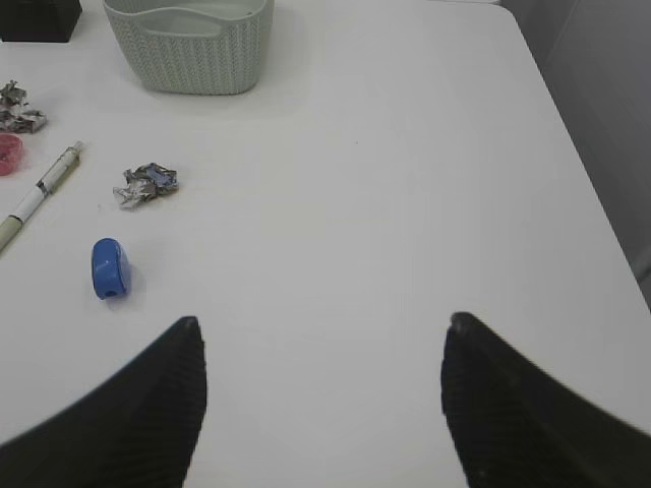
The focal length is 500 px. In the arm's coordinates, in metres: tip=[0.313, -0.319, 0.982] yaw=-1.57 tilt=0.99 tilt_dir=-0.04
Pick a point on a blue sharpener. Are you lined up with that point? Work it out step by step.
Blue sharpener: at (108, 268)
Spot straight below the gripper: (293, 459)
Gap right in the picture ≈ -0.131 m
Gap up in the picture ≈ 0.119 m
Picture right, in the arm's axes = (cos(yaw), sin(yaw)) = (cos(-1.57), sin(-1.57)) = (0.001, -1.000)
Picture up, in the arm's axes = (-sin(yaw), cos(yaw)) = (1.000, 0.001)
Move = gap right × picture right + gap up × picture up = -0.131 × (0.001, -1.000) + 0.119 × (1.000, 0.001) = (0.119, 0.131) m
New position = tip + move = (0.313, -0.319) + (0.119, 0.131) = (0.432, -0.188) m
Length of the move = √(0.119² + 0.131²) = 0.177 m
Lined up (within 0.02 m)? 0.177 ≥ 0.02, so no
